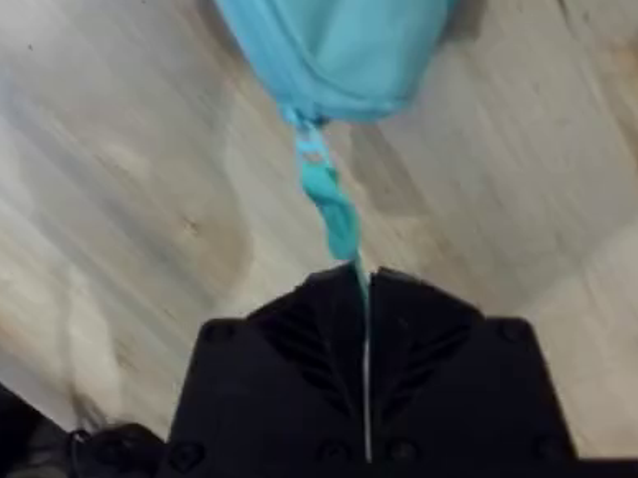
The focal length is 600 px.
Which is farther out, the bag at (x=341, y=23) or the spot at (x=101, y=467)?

The spot at (x=101, y=467).

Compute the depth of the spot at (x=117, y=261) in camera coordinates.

35.8cm.

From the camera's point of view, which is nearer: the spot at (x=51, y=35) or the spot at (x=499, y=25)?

The spot at (x=499, y=25).

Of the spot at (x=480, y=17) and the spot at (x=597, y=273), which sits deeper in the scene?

The spot at (x=597, y=273).

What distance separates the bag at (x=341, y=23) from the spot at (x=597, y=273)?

20.2cm.

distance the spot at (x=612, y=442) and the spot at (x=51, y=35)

39.2cm.

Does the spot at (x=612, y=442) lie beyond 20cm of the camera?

Yes.

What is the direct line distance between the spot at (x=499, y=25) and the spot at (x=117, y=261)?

24.5cm.

